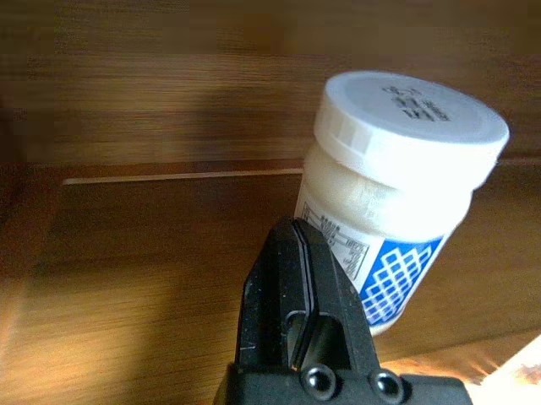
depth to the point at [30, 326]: 14 centimeters
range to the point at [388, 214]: 10 centimeters
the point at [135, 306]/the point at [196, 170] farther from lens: The point at [196, 170]
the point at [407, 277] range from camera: 12 centimeters
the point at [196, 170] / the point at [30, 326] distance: 13 centimeters
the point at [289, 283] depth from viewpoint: 7 centimeters
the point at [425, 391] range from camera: 6 centimeters
